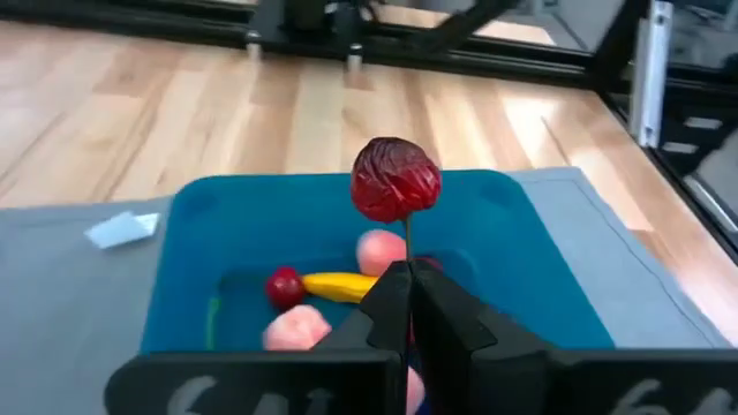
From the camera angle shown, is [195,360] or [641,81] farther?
[641,81]

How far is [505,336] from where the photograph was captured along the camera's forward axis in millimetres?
62

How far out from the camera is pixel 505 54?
476mm

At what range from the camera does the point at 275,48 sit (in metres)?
0.408

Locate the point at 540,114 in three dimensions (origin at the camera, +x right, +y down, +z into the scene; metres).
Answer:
(0.187, -0.108, 0.416)

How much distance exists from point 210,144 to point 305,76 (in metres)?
0.141

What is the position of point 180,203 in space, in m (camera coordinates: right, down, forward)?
(-0.092, -0.004, 0.177)

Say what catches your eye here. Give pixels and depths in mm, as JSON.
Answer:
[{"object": "dark red toy fruit", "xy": [394, 178], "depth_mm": 101}, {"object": "tupperware", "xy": [208, 248], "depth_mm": 198}, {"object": "small pale scrap", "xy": [122, 232], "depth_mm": 231}]

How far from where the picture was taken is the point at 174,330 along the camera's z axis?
155 millimetres

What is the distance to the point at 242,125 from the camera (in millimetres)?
327

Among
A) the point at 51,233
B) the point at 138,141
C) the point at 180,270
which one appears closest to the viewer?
the point at 180,270

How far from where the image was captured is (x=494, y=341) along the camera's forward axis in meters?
0.060

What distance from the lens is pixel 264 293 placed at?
219 millimetres

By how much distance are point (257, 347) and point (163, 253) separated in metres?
0.074

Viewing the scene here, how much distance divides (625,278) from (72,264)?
368 mm

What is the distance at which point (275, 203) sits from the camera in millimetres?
202

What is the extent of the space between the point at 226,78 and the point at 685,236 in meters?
0.445

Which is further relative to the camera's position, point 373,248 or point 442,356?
point 373,248
